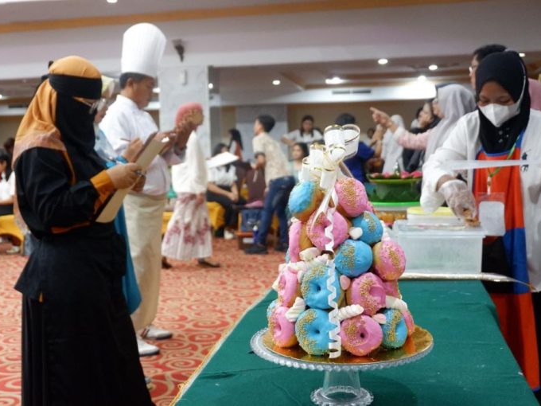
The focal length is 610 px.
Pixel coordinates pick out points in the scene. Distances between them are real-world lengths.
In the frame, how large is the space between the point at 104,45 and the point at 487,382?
23.8 feet

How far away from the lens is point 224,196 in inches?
286

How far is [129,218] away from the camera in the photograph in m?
2.85

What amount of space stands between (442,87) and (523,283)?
182 cm

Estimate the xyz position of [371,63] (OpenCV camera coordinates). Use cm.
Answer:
(158, -219, 955)

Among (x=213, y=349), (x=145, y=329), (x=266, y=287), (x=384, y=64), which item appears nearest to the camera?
(x=213, y=349)

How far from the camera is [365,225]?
3.07ft

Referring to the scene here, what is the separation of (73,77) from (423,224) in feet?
3.84

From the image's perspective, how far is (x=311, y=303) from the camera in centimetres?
90

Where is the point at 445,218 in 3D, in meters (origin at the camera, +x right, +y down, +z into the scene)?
(0.57, 0.05, 1.99)

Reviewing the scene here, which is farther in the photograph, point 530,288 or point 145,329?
point 145,329

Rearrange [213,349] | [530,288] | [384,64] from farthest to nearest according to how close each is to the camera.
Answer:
1. [384,64]
2. [530,288]
3. [213,349]

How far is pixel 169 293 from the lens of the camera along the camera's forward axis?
4462 millimetres

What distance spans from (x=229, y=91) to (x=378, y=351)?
1306 cm

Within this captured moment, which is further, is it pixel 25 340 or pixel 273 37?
pixel 273 37

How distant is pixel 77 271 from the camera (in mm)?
1677

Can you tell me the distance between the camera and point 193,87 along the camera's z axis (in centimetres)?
739

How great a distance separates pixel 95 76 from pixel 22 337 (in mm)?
784

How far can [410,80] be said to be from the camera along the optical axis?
13.1 m

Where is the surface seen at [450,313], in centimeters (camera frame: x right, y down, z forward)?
(43, 26, 144)

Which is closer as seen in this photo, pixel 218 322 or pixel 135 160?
pixel 135 160

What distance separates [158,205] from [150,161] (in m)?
1.01

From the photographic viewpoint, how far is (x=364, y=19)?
688 cm
